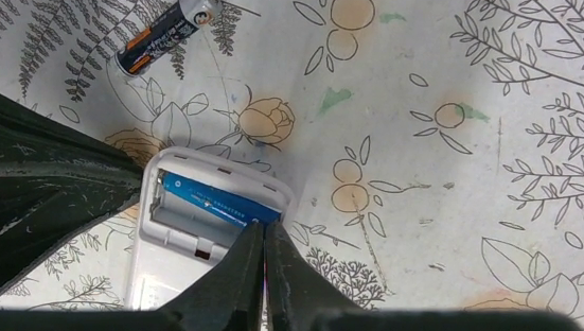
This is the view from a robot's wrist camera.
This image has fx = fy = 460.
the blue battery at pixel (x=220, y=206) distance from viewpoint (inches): 6.1
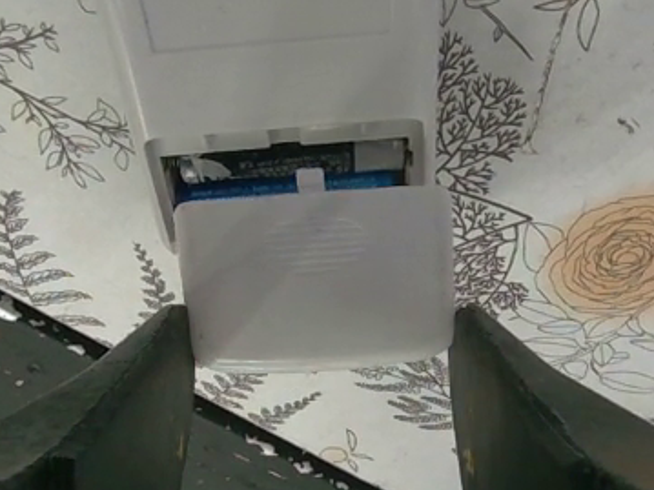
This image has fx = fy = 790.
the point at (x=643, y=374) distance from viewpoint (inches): 8.5
